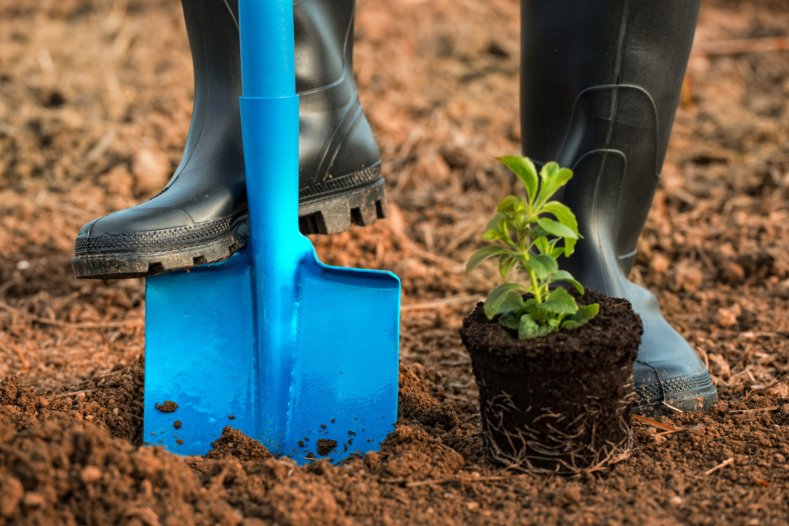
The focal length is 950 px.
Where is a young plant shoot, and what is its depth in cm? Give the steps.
Location: (533, 254)
Endpoints: (527, 157), (536, 335)
Apparent size = √((536 − 527)² + (335 − 157)²) = 178 px
Actual size ≈ 12.6 cm
Depth = focal length × actual size ÷ apparent size = 950 × 12.6 ÷ 178 = 67.2 cm
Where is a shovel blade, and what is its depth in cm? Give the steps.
Location: (237, 378)
Endpoints: (145, 360), (396, 362)
Apparent size = √((396 − 145)² + (362 − 360)²) = 251 px
Actual size ≈ 20.9 cm
Depth = focal length × actual size ÷ apparent size = 950 × 20.9 ÷ 251 = 79.1 cm
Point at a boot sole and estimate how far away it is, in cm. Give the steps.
Location: (237, 237)
Endpoints: (78, 277), (383, 201)
Apparent size = √((383 − 78)² + (277 − 201)²) = 314 px
Actual size ≈ 26.7 cm
Depth = focal length × actual size ÷ apparent size = 950 × 26.7 ÷ 314 = 80.8 cm
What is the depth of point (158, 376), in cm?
80.5
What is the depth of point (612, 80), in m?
0.800
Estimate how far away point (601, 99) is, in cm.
80.8
